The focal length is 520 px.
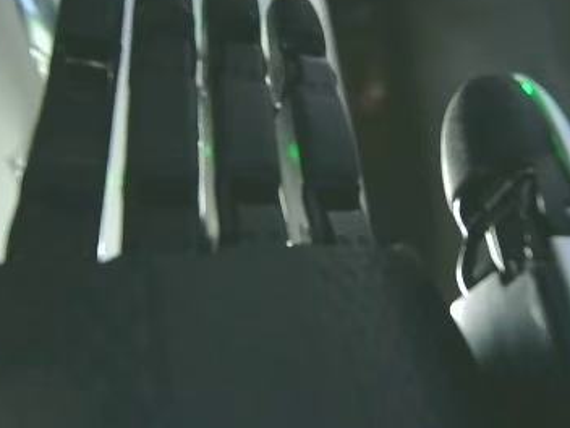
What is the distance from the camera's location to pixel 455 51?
80.9cm

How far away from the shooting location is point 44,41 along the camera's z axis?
0.763 feet

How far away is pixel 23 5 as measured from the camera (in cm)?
22.6

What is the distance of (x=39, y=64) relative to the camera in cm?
24.8

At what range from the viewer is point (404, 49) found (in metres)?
0.84

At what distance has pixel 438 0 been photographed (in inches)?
30.81
